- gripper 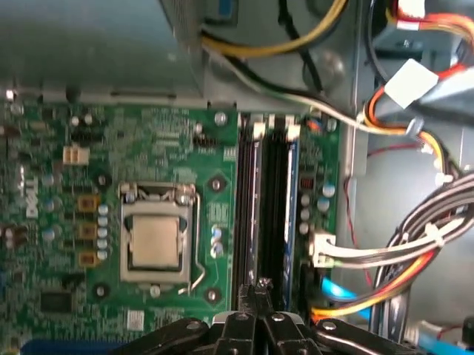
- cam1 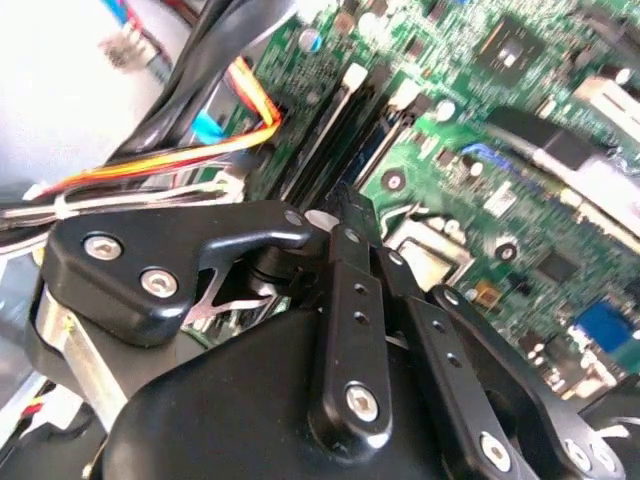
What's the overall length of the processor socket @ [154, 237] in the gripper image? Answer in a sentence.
In real life, the processor socket @ [154, 237] in the gripper image is about 6.7cm long.
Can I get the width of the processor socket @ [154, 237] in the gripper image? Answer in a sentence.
Measured across, the processor socket @ [154, 237] in the gripper image comes to 4.6cm.
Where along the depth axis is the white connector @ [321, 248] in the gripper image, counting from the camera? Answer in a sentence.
The camera depth at the white connector @ [321, 248] in the gripper image is 17.5cm.
